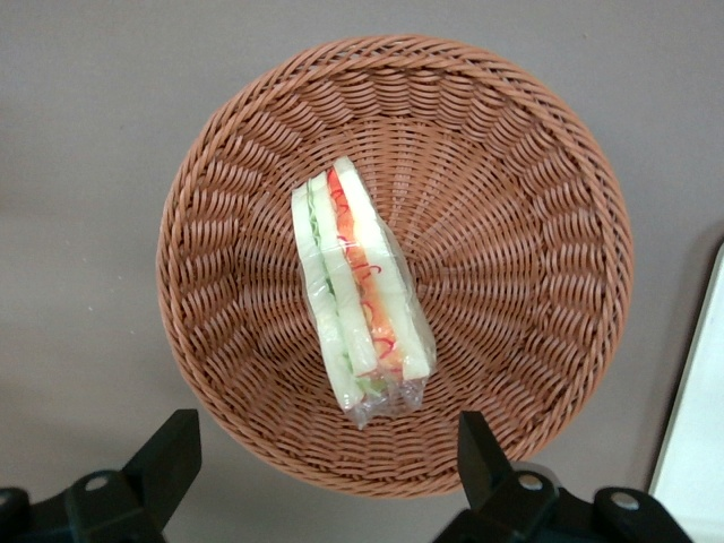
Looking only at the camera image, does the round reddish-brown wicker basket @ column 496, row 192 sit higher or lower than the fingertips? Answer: In the camera image, the round reddish-brown wicker basket @ column 496, row 192 appears higher than the fingertips.
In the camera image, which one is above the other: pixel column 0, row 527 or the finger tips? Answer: In the camera image, the finger tips are above pixel column 0, row 527.
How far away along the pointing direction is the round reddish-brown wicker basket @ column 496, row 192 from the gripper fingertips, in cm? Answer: 14.9 cm from the fingertips.
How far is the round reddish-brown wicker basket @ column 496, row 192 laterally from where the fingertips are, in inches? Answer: Just about 4.0 in right.
